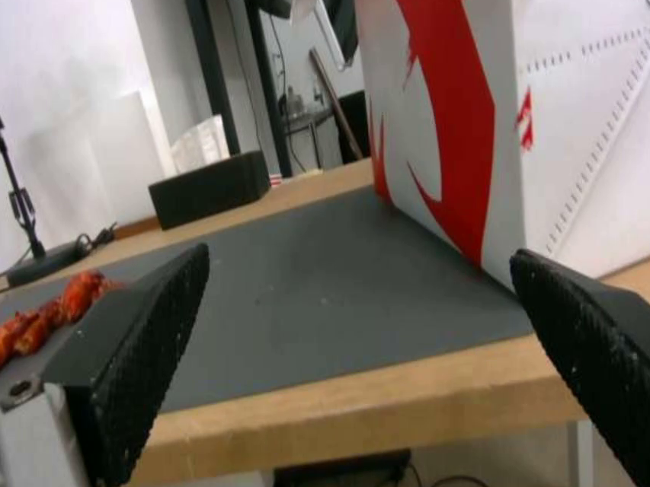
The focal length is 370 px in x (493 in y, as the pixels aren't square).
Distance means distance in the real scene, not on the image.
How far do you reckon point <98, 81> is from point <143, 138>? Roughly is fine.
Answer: 163 mm.
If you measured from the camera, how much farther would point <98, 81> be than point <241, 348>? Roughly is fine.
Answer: 587 mm.
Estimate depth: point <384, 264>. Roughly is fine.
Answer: 322 mm.
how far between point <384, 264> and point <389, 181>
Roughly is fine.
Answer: 87 mm.
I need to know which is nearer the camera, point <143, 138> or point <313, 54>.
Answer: Point <143, 138>.
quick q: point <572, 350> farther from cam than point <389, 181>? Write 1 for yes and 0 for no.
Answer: 0
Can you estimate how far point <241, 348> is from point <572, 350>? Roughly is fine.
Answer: 217 mm.
